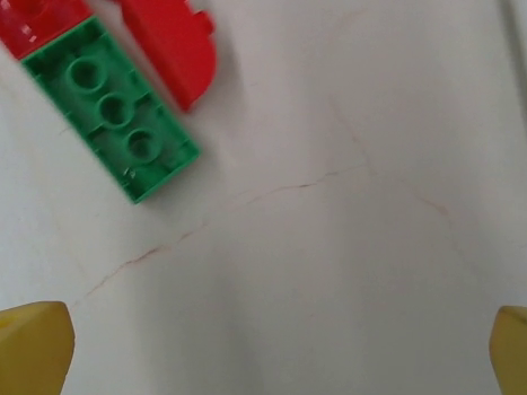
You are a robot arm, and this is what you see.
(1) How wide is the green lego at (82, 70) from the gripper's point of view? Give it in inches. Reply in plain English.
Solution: 1.2 inches or so.
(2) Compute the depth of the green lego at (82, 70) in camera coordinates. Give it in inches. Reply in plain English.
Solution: I'd say 6.3 inches.
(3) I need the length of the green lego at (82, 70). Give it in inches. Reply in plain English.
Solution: 2.5 inches, roughly.
